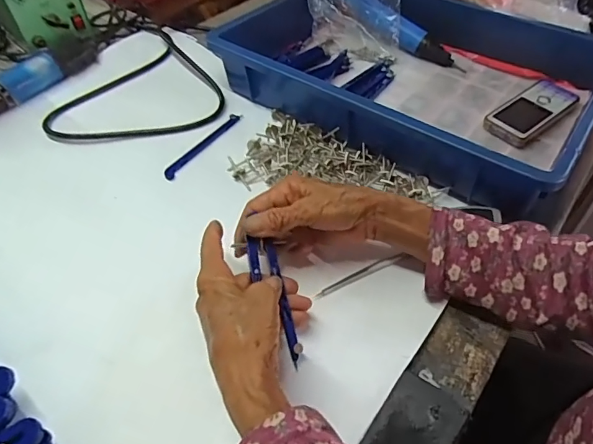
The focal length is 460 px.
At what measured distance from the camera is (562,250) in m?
0.337

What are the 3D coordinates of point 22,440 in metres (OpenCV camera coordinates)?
(-0.168, 0.134, 0.307)

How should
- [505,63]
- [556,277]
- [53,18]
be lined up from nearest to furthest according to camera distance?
[556,277]
[505,63]
[53,18]

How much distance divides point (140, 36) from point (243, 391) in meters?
0.616

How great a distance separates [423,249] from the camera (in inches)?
14.92

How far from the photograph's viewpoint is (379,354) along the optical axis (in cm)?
36.1

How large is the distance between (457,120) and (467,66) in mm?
132

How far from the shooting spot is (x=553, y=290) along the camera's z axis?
33.6 centimetres

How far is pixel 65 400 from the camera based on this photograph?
1.168 ft

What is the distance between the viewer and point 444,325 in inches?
14.84

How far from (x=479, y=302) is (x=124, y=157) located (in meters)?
0.404

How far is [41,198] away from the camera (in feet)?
1.630

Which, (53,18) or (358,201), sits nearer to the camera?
(358,201)

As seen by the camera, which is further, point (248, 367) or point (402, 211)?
point (402, 211)

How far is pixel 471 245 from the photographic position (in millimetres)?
358

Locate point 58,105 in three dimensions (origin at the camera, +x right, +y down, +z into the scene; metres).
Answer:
(-0.306, -0.153, 0.609)

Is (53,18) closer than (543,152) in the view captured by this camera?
No

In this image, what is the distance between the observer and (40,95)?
617mm

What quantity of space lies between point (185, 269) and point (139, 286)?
4.1 cm

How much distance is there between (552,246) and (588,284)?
37mm

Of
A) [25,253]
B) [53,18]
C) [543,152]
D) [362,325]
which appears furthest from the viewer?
[53,18]

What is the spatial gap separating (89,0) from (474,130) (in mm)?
702

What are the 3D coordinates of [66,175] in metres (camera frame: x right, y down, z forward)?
(-0.249, -0.053, 0.520)
